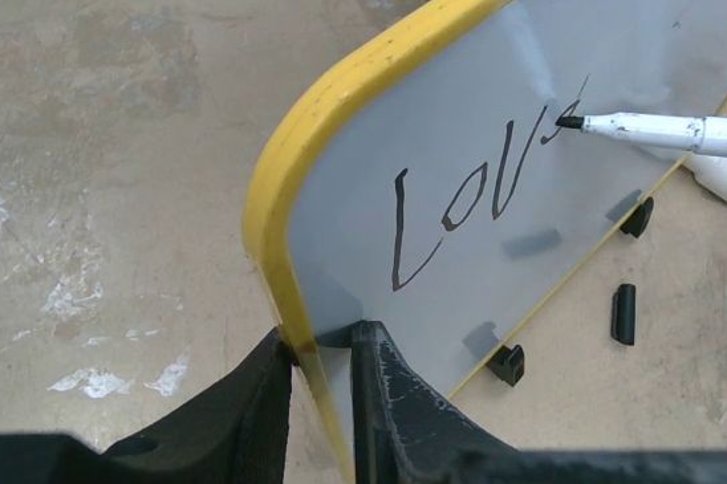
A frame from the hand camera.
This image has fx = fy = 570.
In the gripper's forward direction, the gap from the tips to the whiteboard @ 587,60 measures two inches.
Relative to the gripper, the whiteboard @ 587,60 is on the right.
